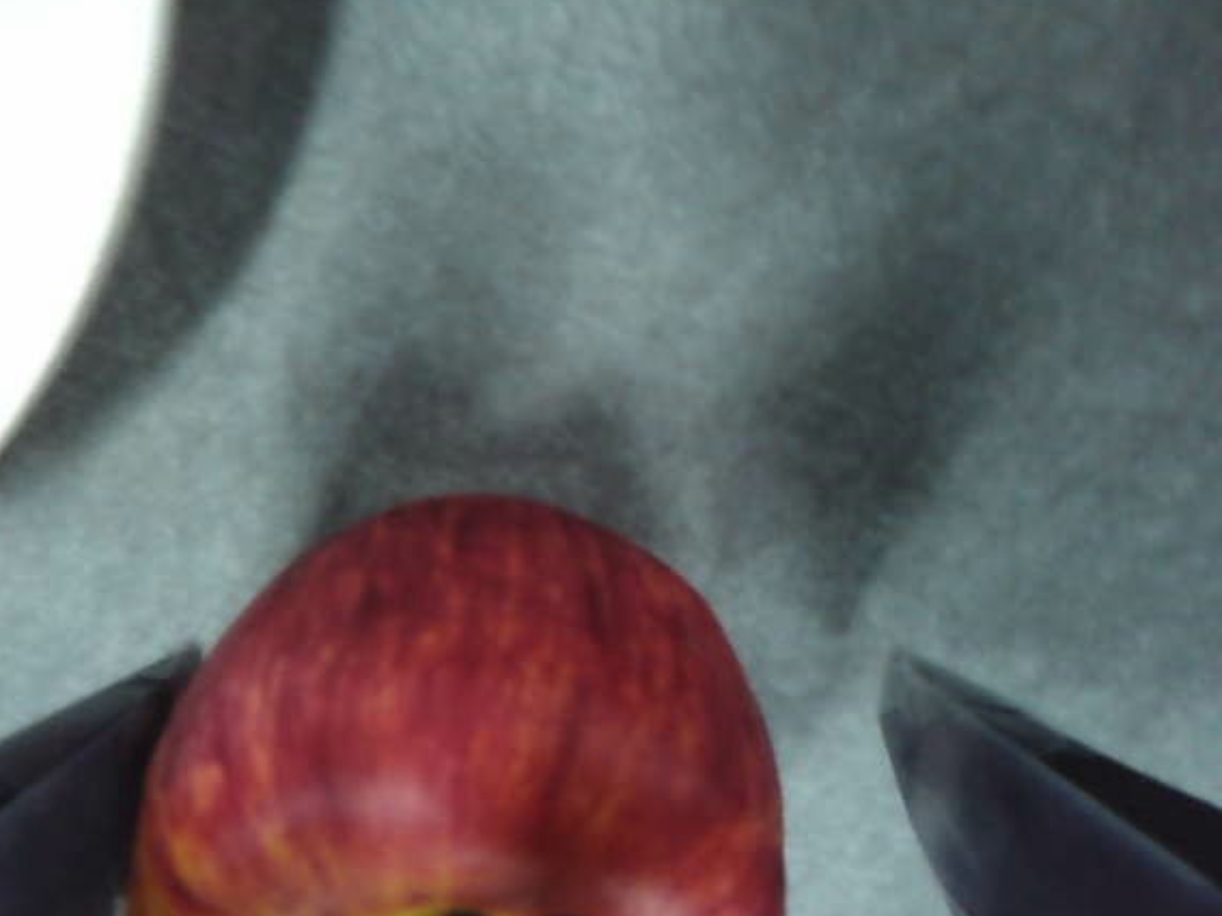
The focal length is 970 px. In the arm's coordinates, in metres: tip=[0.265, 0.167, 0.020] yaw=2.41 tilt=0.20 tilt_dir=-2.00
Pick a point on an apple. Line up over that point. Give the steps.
Apple: at (466, 748)
Spot straight below the gripper: (548, 673)
Gap right in the image ≈ -0.004 m
Gap up in the image ≈ 0.012 m, after correcting for the viewing angle (in raw pixels, the point is below the landing spot)
Image right, in the arm's axes = (cos(yaw), sin(yaw)) = (cos(2.41), sin(2.41)) = (-0.744, 0.668)
Image up, in the arm's axes = (-sin(yaw), cos(yaw)) = (-0.668, -0.744)
Move = gap right × image right + gap up × image up = -0.004 × (-0.744, 0.668) + 0.012 × (-0.668, -0.744) = (-0.005, -0.012) m
Target = tip + move = (0.265, 0.167) + (-0.005, -0.012) = (0.260, 0.155) m
Length of the move = √((-0.005)² + (-0.012)²) = 0.013 m
Already lined up (within 0.02 m)? 0.013 < 0.02, so yes
